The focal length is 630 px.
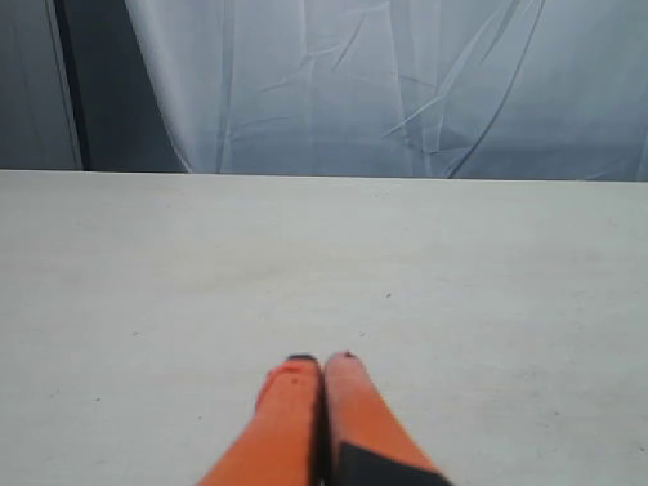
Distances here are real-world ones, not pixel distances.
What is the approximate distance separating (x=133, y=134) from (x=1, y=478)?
797 mm

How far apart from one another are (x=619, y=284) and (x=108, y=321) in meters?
0.402

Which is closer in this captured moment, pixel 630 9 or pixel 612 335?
pixel 612 335

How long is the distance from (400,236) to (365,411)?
49.5 centimetres

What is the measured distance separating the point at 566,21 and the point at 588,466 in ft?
1.702

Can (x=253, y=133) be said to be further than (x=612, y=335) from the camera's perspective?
Yes

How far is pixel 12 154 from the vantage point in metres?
1.059

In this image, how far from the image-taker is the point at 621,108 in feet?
2.462

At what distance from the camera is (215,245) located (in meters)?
0.559

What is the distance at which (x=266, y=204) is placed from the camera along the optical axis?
2.087 ft

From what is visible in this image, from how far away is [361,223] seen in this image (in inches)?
23.78

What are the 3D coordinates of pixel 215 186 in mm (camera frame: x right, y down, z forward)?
(-115, -60, 669)

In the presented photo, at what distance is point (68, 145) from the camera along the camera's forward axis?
107.5 cm

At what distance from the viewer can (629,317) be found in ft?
1.596

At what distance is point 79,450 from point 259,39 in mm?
498

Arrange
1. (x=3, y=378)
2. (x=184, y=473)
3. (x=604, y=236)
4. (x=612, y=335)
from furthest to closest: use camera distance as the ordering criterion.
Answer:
1. (x=604, y=236)
2. (x=612, y=335)
3. (x=3, y=378)
4. (x=184, y=473)

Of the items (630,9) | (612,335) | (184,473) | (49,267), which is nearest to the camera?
(184,473)

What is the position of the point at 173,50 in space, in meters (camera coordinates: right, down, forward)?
(-0.169, -0.215, 0.708)

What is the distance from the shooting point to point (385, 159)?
785 mm

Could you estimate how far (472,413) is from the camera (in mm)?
391

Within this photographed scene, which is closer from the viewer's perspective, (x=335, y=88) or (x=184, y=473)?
(x=184, y=473)

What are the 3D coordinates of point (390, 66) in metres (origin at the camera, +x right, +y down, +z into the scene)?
(0.077, -0.203, 0.728)

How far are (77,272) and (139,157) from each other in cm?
60.1
